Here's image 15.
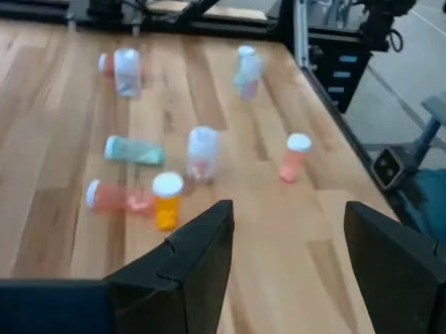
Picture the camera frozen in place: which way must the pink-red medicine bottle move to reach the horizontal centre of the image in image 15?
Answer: left
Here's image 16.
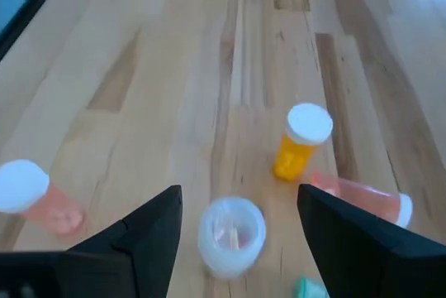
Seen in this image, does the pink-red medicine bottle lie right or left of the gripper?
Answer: left
